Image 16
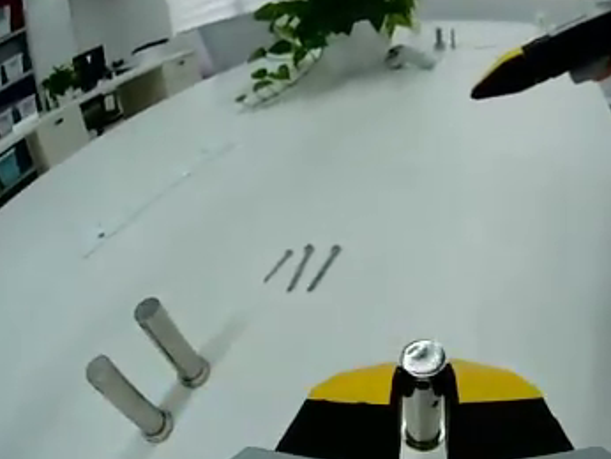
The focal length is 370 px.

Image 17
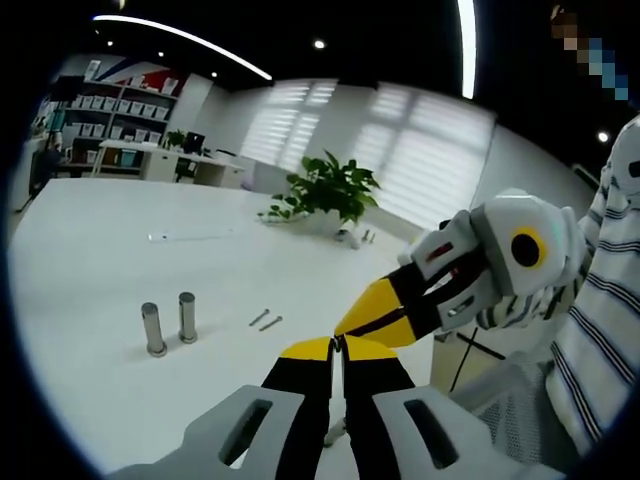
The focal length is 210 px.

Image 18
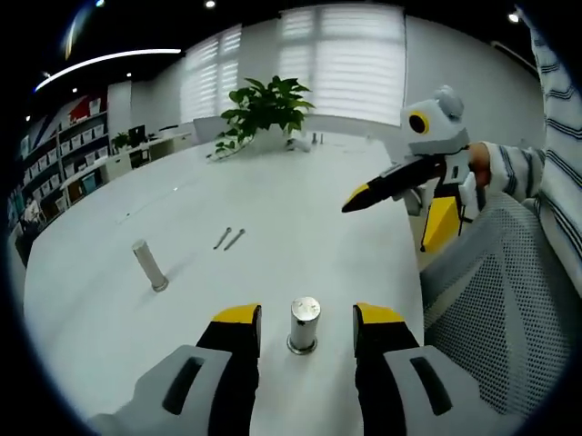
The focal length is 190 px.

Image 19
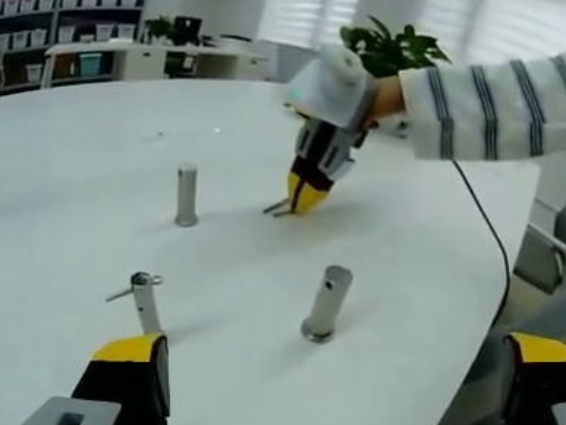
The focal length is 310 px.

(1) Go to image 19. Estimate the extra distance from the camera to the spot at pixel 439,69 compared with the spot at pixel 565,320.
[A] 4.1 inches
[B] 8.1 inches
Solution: A
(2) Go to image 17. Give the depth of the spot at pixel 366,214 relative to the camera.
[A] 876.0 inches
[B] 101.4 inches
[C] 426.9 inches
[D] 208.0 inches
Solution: B
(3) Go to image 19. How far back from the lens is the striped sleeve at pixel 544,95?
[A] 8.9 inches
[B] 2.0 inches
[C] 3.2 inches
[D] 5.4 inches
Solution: A
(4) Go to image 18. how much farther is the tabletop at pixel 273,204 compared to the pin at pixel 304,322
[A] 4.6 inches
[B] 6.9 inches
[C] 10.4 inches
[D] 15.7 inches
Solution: C
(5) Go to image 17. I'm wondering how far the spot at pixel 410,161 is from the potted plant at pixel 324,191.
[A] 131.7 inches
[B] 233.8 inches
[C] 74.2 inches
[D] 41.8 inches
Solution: C
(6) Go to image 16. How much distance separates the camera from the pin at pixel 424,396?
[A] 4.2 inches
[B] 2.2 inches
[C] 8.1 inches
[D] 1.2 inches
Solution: A
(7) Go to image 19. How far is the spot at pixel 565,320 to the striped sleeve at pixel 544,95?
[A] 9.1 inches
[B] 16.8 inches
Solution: A
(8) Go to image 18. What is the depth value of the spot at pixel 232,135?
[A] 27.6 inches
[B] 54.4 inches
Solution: A
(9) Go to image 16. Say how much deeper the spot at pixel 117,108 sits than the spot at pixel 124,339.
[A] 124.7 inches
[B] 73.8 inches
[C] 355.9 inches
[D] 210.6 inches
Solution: A
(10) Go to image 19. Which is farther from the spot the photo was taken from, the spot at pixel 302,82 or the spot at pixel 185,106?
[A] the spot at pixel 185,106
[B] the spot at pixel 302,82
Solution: A
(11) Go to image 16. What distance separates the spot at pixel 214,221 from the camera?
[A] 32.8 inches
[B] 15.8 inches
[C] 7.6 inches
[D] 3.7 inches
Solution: B
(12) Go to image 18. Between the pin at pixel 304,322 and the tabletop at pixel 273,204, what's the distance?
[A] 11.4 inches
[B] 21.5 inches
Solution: A
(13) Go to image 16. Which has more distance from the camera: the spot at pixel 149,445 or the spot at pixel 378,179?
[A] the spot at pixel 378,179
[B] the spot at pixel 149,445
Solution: A
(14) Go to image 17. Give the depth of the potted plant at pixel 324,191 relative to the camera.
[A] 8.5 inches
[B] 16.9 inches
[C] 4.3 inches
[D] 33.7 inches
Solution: D
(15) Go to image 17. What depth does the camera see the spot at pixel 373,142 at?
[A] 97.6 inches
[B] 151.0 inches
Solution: A
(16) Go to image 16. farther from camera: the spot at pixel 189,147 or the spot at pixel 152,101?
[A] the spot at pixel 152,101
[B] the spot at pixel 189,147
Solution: A
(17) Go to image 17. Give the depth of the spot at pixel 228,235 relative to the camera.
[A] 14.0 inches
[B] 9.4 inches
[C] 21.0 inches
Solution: C
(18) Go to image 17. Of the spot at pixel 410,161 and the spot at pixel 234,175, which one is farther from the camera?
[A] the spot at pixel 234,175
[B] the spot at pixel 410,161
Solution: A
